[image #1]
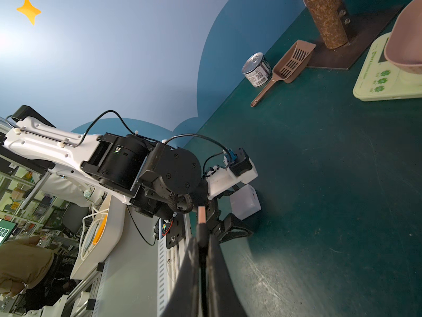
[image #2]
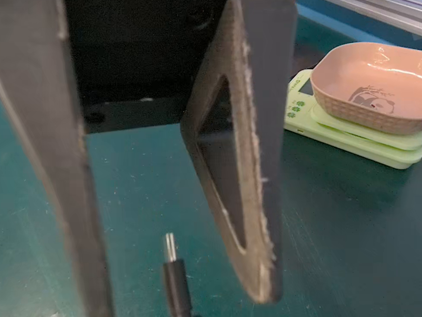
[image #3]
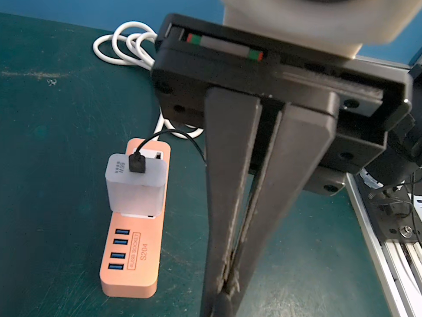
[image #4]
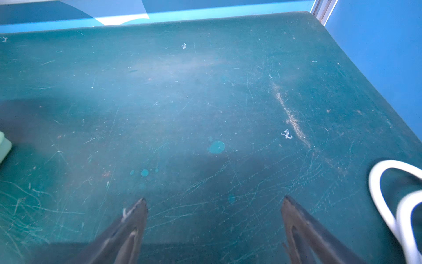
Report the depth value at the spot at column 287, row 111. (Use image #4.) 205 millimeters
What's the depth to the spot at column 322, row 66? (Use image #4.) 254 millimeters
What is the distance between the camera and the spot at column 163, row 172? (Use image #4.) 165 millimeters
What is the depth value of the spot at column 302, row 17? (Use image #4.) 344 millimeters
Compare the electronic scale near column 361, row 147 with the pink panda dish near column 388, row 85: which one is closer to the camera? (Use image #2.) The electronic scale
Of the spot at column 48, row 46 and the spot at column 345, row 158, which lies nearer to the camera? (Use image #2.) The spot at column 48, row 46
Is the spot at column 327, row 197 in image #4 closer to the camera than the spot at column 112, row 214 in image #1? Yes
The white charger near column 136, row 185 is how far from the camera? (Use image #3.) 251 millimeters
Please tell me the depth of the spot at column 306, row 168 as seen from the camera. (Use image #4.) 163 millimeters
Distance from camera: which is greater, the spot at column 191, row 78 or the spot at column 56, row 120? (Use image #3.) The spot at column 56, row 120
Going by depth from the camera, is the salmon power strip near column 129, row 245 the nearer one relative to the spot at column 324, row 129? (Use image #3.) No
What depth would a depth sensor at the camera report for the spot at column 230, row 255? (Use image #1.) 365 millimeters
